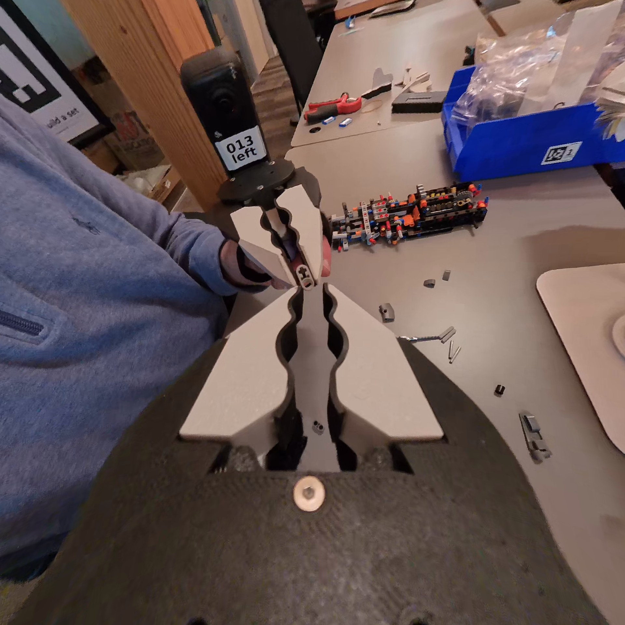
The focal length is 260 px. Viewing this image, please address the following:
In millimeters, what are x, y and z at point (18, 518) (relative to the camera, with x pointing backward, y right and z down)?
(-214, -241, 168)

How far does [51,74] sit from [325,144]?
24.31 inches

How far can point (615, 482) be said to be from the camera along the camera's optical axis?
0.231m

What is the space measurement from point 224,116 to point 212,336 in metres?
0.302

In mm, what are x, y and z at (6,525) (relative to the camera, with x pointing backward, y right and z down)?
(-210, -245, 171)

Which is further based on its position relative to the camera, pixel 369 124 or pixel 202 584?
pixel 369 124

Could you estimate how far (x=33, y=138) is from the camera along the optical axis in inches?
11.37

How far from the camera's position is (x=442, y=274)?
388mm

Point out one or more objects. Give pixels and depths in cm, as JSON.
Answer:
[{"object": "small grey holed lego connector", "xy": [305, 277], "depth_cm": 16.0}, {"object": "long multicoloured brick-built lego chassis", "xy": [409, 215], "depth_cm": 44.4}, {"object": "grey table", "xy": [507, 304], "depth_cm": 34.0}]

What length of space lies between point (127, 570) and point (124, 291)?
32.4 centimetres

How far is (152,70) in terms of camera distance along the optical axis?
533 millimetres

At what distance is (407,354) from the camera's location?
0.286ft

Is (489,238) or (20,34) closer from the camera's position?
(489,238)

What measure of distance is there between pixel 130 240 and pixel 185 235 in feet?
0.302

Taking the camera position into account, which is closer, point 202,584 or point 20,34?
point 202,584

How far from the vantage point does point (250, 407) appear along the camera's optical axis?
0.229 feet

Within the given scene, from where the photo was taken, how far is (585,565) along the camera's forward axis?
211 mm

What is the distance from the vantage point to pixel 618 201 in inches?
15.24
